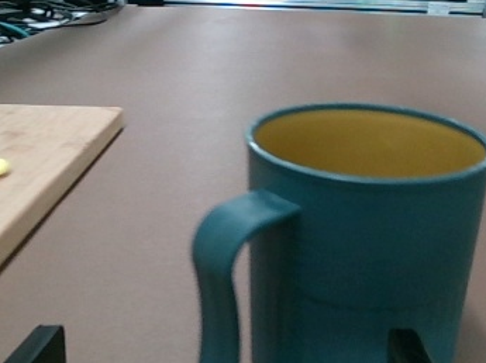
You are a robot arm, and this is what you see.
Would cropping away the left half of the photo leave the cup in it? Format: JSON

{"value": "yes"}

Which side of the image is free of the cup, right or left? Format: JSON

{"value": "left"}

